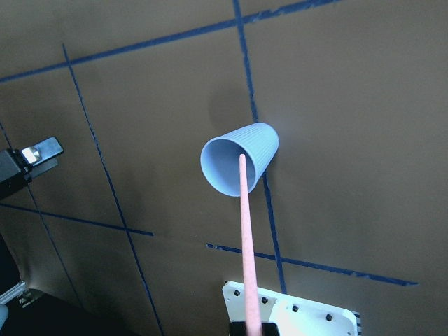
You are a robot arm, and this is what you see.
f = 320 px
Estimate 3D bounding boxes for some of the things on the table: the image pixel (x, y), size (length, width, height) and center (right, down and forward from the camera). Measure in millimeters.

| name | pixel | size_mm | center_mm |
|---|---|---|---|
| light blue cup | [220, 157] | [82, 80, 107] | [30, -22, 453] |

